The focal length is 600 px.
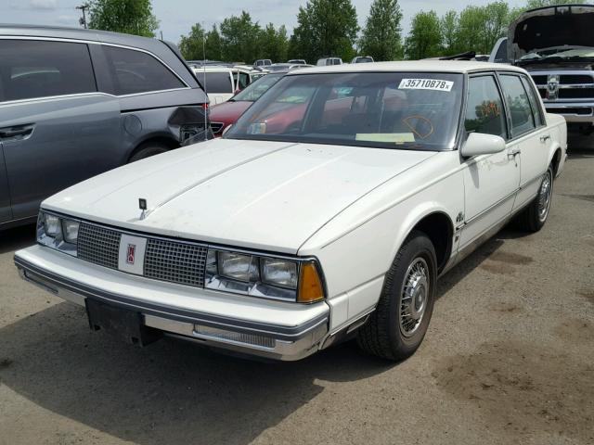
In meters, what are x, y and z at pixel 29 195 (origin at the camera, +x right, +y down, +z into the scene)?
(-2.27, -0.23, 5.09)

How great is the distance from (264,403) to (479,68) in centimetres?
279

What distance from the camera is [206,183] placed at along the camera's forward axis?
310 cm

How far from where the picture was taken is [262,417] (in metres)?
2.81

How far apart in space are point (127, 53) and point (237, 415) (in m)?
4.29

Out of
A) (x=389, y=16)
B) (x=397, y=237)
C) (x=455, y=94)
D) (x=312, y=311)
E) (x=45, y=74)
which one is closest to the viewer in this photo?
(x=312, y=311)

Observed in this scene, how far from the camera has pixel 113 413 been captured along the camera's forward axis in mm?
2842

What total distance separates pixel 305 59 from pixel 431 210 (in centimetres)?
6263

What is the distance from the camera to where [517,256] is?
199 inches

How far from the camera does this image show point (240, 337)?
2.48 meters

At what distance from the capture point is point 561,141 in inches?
230

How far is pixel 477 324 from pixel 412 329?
27.2 inches

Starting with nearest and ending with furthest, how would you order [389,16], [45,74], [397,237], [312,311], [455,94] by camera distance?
[312,311] → [397,237] → [455,94] → [45,74] → [389,16]

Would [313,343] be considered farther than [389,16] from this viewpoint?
No

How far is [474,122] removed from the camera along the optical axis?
12.8ft

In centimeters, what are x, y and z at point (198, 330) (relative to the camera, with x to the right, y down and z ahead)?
(-42, 46, 254)

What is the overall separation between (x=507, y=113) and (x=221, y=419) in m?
3.07

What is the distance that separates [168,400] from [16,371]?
3.05 ft

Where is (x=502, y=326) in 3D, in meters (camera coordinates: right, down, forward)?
(1.27, 0.65, 3.72)

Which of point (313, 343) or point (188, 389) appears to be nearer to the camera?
point (313, 343)

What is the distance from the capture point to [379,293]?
2854mm

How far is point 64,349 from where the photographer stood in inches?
137

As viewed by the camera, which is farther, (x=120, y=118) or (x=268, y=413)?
(x=120, y=118)
